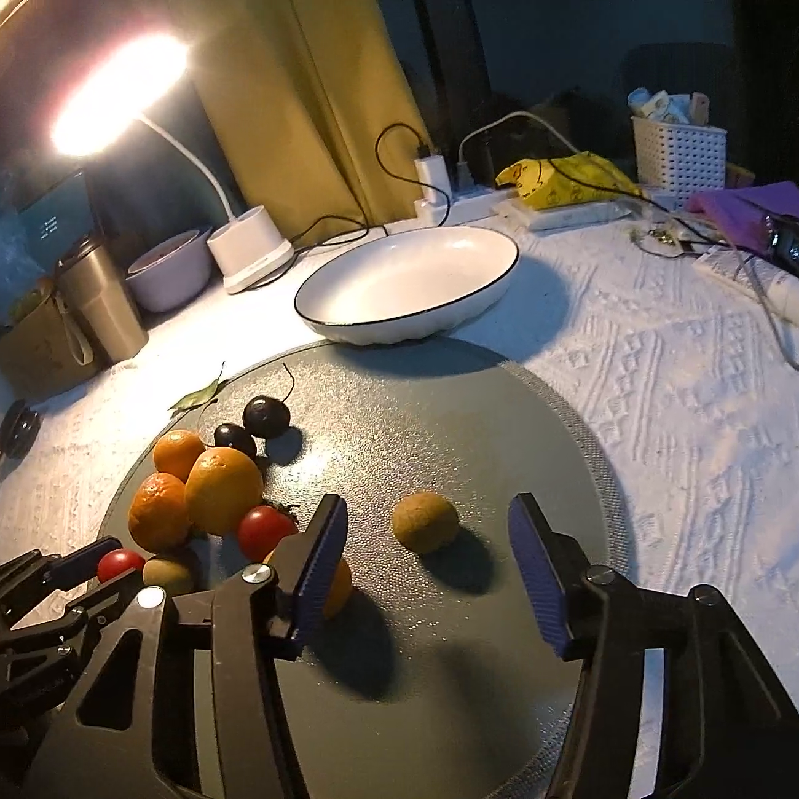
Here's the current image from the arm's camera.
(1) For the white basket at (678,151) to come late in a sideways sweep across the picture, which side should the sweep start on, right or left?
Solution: Left
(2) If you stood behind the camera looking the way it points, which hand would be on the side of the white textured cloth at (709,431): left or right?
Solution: Right
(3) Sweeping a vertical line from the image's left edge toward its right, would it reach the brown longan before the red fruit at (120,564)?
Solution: No
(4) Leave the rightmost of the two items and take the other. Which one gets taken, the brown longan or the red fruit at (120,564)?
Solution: The red fruit
